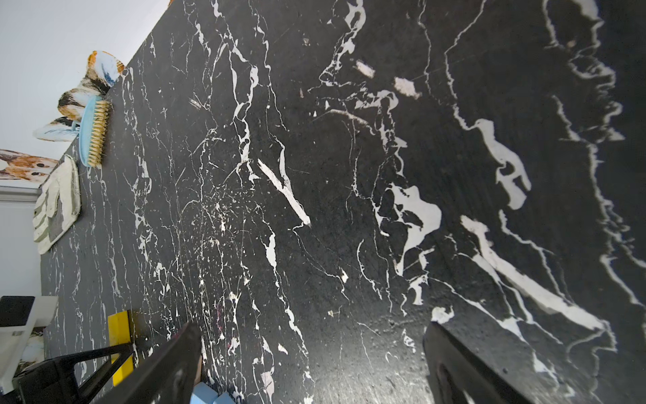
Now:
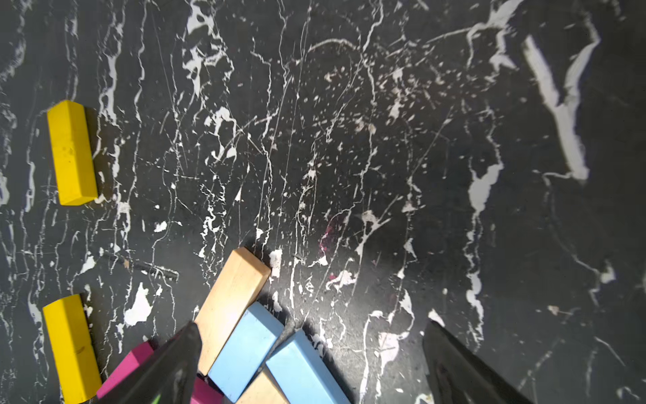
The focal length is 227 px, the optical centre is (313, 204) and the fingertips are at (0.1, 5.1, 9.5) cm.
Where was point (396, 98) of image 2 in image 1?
[221, 219]
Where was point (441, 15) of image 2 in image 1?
[223, 167]
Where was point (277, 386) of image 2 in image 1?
out of view
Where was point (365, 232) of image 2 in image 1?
[234, 307]
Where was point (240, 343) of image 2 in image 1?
out of view
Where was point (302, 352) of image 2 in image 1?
out of view
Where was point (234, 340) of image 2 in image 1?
out of view
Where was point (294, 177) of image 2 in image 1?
[196, 288]
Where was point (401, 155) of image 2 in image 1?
[233, 250]
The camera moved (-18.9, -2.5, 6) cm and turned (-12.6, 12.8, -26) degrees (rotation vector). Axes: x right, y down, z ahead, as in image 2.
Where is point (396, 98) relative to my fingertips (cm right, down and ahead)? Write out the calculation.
In image 1: (221, 219)
Lens distortion: small
Corrected for the turn = (221, 219) rotated by (12.6, -12.8, 26) degrees = (168, 107)
Parallax in x = 168 − 396 = -228 px
Pixels from centre = 168 − 313 = -145 px
Depth = (focal length × move right − pixels from centre × move ahead) ÷ parallax = (227 × (-18.9) − (-145) × 6) ÷ (-228) = (-4290.3 − (-870)) ÷ (-228) = -3420.3 ÷ (-228) = 15.0 cm
Right of the camera ≈ 5.5 cm
Down from the camera ≈ -6.6 cm
From the fingertips = (right, down, depth) − fingertips = (5.5, -6.6, 15.0) − (0.1, 5.1, 9.5) = (5.4, -11.7, 5.5) cm
Would the fingertips close on that exact spot? no
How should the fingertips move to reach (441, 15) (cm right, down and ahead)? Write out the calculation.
In image 1: (223, 167)
Lens distortion: small
Corrected for the turn = (223, 167) rotated by (12.6, -12.8, 26) degrees = (193, 49)
Parallax in x = 193 − 441 = -248 px
Pixels from centre = 193 − 313 = -120 px
Depth = (focal length × move right − pixels from centre × move ahead) ÷ parallax = (227 × (-18.9) − (-120) × 6) ÷ (-248) = (-4290.3 − (-720)) ÷ (-248) = -3570.3 ÷ (-248) = 14.4 cm
Right of the camera ≈ 8.2 cm
Down from the camera ≈ -11.2 cm
From the fingertips = (right, down, depth) − fingertips = (8.2, -11.2, 14.4) − (0.1, 5.1, 9.5) = (8.1, -16.3, 4.9) cm
Would the fingertips close on that exact spot? no
